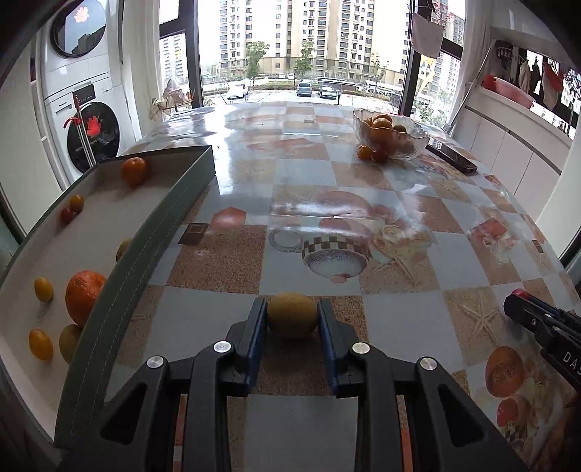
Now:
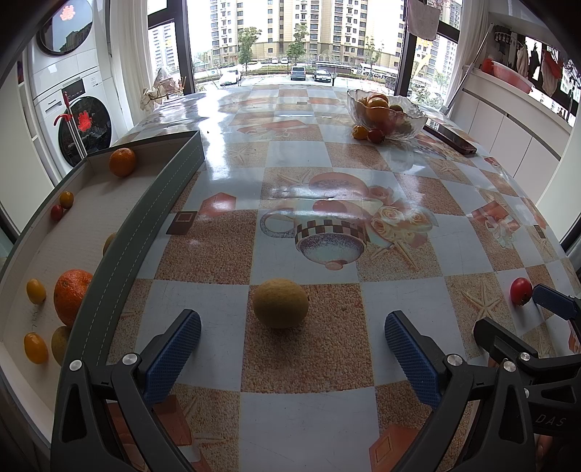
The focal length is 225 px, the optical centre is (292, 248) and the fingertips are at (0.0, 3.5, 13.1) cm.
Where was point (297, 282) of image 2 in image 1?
[304, 294]
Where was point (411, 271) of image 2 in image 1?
[411, 285]
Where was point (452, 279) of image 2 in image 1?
[450, 293]
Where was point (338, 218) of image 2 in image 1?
[342, 235]
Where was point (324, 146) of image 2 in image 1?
[330, 165]
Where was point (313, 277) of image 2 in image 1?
[318, 289]
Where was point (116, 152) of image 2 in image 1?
[129, 161]
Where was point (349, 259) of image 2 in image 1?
[353, 273]
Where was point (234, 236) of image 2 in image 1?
[244, 249]
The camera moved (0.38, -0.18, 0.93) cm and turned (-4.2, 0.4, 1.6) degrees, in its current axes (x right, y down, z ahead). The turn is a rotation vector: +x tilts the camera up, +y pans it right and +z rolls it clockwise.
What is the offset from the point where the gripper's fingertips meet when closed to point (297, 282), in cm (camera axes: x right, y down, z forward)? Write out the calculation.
Same point in image 1: (304, 294)
Lens distortion: small
Without the rotation = (304, 294) rotated by (4.2, -0.4, -1.6) degrees = (303, 277)
Parallax in x = 303 − 297 = 6 px, too small to triangulate
Depth by eye ≈ 12.9 cm
Right of the camera = (x − centre x) × depth ÷ focal length = (297 − 292) × 12.9 ÷ 225 = 0.3 cm
Down from the camera = (y − centre y) × depth ÷ focal length = (282 − 248) × 12.9 ÷ 225 = 1.9 cm
Offset = (right, down, depth) − fingertips = (0.3, 1.9, 12.9) − (0.0, 3.5, 13.1) = (0.3, -1.6, -0.2) cm
Would the fingertips close on that exact spot? maybe
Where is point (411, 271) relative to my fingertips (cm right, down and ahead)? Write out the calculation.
Same point in image 1: (411, 285)
Lens distortion: too large to triangulate
Depth by eye ≈ 13.4 cm
Right of the camera ≈ 8.0 cm
Down from the camera ≈ 1.6 cm
Offset = (right, down, depth) − fingertips = (8.0, 1.6, 13.4) − (0.0, 3.5, 13.1) = (8.0, -1.9, 0.3) cm
Would the fingertips close on that exact spot? no
